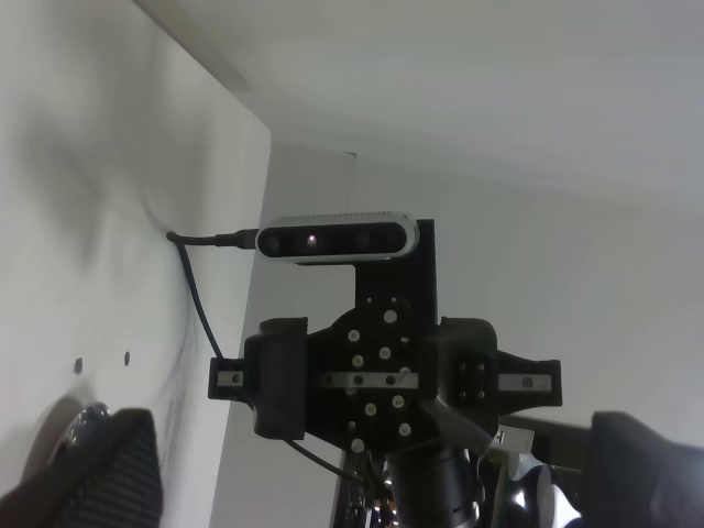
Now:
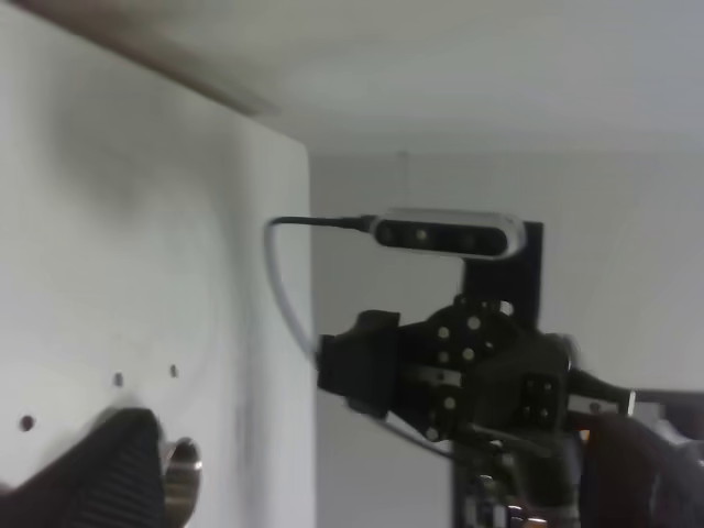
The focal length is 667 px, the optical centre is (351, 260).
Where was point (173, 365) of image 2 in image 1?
[127, 353]
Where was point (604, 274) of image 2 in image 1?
[520, 306]
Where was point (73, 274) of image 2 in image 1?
[58, 244]
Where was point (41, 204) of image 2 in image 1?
[43, 160]
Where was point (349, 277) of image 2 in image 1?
[277, 271]
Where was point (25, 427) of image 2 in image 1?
out of view
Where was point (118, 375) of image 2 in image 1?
[78, 361]
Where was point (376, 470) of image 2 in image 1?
[270, 469]
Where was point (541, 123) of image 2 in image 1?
[500, 154]
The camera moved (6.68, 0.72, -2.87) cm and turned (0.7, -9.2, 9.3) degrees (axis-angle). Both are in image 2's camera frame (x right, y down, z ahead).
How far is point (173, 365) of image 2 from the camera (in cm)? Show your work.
Match in image 1: (127, 353)
Lens distortion: small
Without the rotation = (127, 353) rotated by (-0.7, 9.2, -9.3) degrees = (258, 383)
Shift in x = 258 - 173 = 85 px
Pixels from centre = 258 - 351 = -93 px
Depth = (focal length * move right - pixels from centre * move ahead) / shift = (667 * 6.68 - (-93) * (-2.87)) / 85 = (4455.56 - 266.91) / 85 = 4188.65 / 85 = 49.3 cm
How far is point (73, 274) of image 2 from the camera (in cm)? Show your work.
Match in image 1: (58, 244)
Lens distortion: small
Without the rotation = (58, 244) rotated by (-0.7, 9.2, -9.3) degrees = (180, 289)
Shift in x = 180 - 73 = 107 px
Pixels from centre = 180 - 351 = -171 px
Depth = (focal length * move right - pixels from centre * move ahead) / shift = (667 * 6.68 - (-171) * (-2.87)) / 107 = (4455.56 - 490.77) / 107 = 3964.79 / 107 = 37.1 cm
